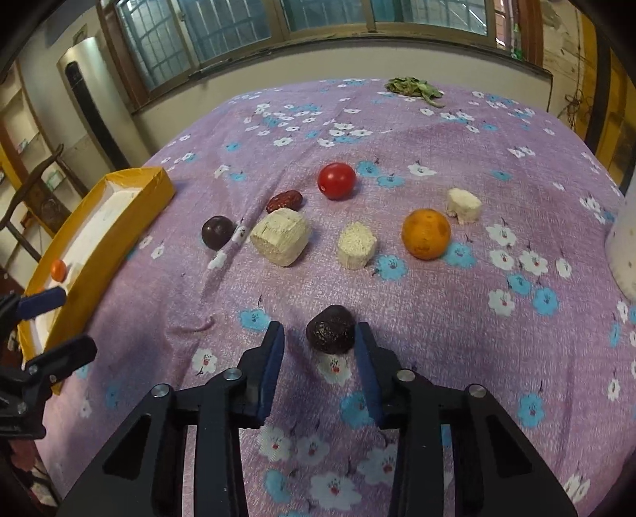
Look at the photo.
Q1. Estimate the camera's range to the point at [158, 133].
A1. 56.5 inches.

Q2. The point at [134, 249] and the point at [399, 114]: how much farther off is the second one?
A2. 2.6 inches.

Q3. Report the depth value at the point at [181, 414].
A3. 2.4 inches.

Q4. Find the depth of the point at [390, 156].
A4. 8.6 inches.

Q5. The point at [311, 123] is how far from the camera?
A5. 12.2 inches.

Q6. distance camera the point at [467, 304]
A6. 4.9 inches.

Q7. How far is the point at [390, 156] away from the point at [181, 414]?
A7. 9.9 inches.

